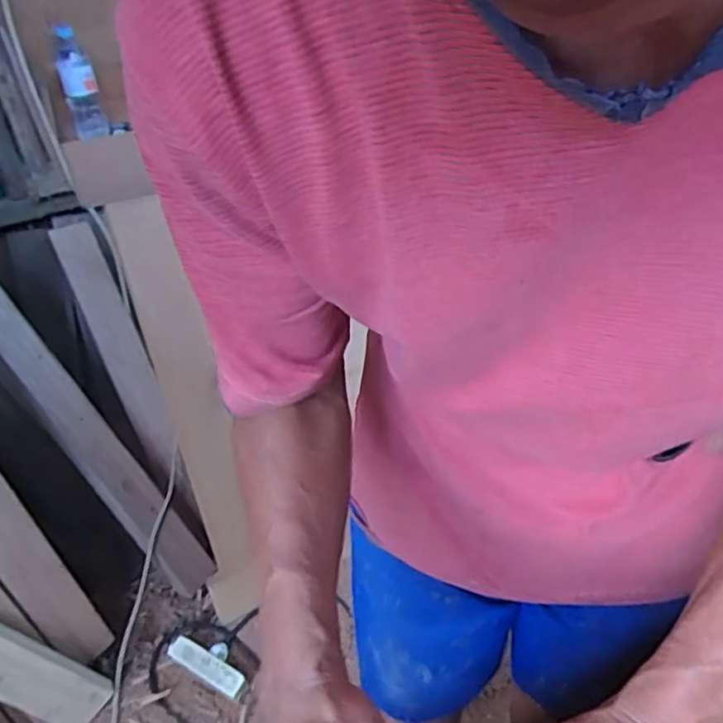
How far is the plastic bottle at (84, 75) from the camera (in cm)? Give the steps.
Endpoints: (61, 24), (95, 138)
Actual size: about 23.9 cm
Size in pixels = sqrt((95 - 61)^2 + (138 - 24)^2) = 119 px
Focal length: about 640 px
Distance = focal length * actual size / size in pixels = 640 * 23.9 / 119 = 128.5 cm
